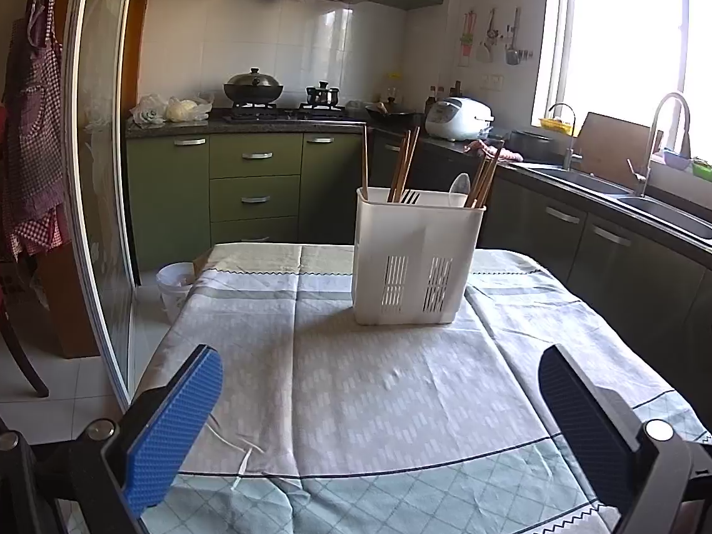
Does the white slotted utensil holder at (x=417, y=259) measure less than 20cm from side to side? Yes.
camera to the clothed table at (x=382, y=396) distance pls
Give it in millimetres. About 355mm.
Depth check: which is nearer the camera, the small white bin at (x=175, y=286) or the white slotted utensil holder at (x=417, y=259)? The white slotted utensil holder.
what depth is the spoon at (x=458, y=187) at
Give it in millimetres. About 476mm.
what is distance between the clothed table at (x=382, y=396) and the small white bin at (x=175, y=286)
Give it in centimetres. About 135.3cm.
